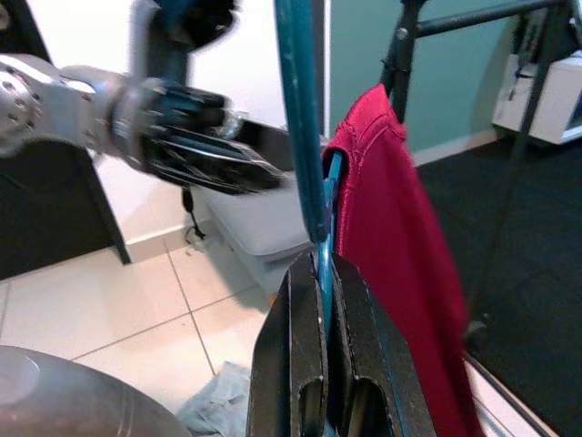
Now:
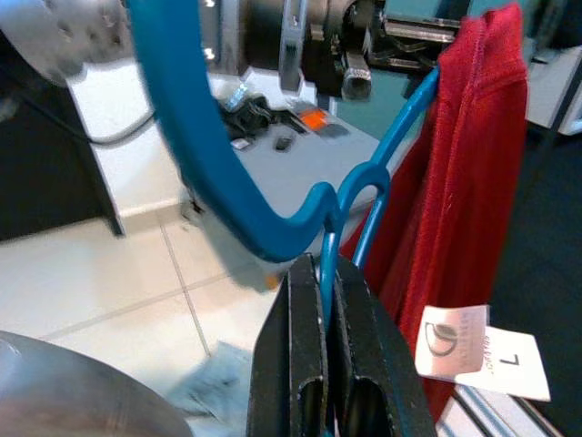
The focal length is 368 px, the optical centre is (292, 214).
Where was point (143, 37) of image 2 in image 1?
moved
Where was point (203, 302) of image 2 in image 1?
[209, 325]
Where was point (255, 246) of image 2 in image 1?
moved
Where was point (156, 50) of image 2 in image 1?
moved
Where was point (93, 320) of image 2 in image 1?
[104, 346]
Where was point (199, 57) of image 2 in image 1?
moved
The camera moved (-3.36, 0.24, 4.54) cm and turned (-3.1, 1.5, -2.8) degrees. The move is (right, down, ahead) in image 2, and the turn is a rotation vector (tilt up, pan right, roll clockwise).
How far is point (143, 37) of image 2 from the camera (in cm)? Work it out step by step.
In image 1: it moved, so can't triangulate
Estimated depth ≈ 6.6 cm
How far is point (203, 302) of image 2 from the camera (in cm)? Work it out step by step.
In image 1: (209, 325)
Lens distortion: small
Corrected for the turn = (209, 325) rotated by (3.1, -1.5, 2.8) degrees = (195, 300)
Shift in x = 195 − 203 = -8 px, too small to triangulate
Estimated depth ≈ 104.4 cm
